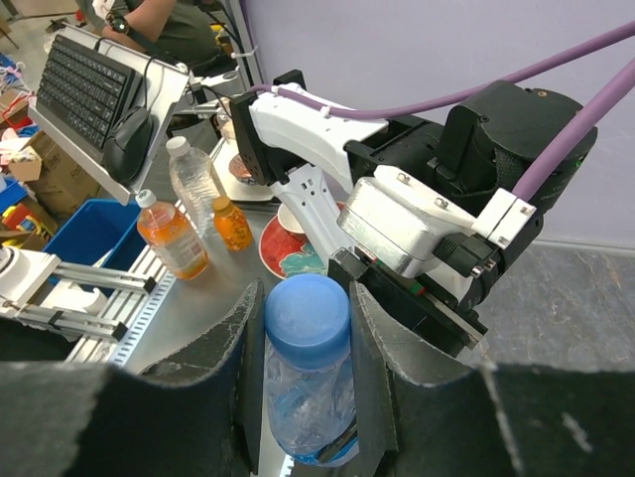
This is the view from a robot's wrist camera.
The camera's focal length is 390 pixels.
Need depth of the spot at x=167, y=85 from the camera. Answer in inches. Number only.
20.3
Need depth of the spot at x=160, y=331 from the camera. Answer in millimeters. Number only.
728
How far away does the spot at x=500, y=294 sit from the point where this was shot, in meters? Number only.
0.664
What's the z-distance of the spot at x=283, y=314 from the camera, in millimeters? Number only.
135
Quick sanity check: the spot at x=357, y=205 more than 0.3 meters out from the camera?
Nope
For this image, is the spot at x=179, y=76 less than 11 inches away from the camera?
Nope
